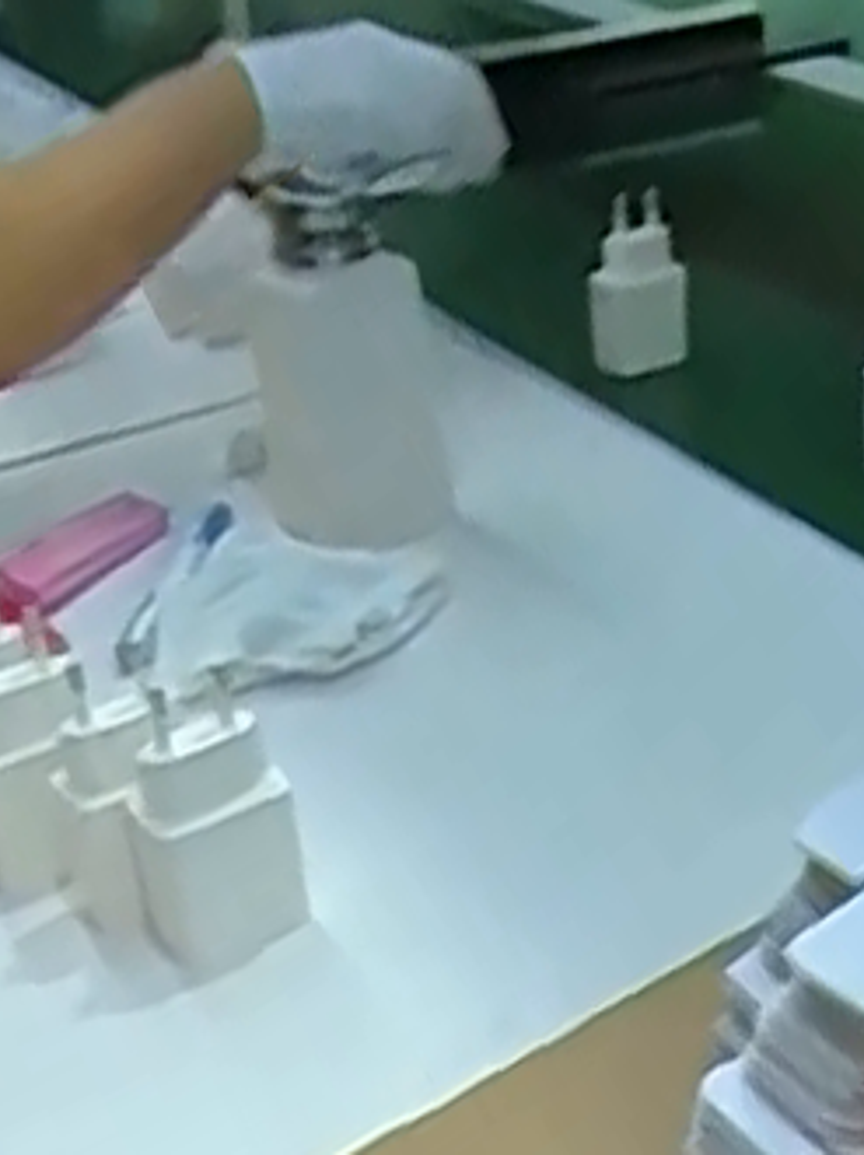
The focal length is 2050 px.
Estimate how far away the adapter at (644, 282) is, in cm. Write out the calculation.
Edge pixels: (648, 187), (651, 374)
True size ≈ 8.7 cm
Size in the image = √((651 − 648)² + (374 − 187)²) = 187 px
Distance = focal length × true size ÷ size in the image = 2050 × 8.7 ÷ 187 = 95.4 cm
